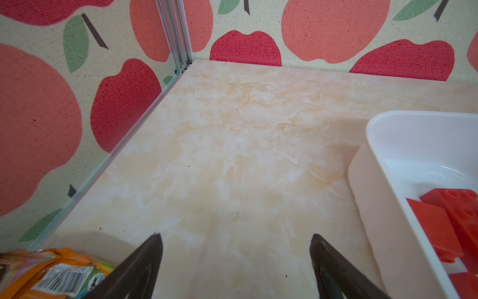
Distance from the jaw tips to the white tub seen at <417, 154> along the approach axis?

10.6 cm

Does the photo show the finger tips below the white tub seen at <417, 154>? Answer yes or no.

Yes

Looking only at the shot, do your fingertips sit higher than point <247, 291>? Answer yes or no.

Yes

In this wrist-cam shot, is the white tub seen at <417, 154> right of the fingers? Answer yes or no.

Yes

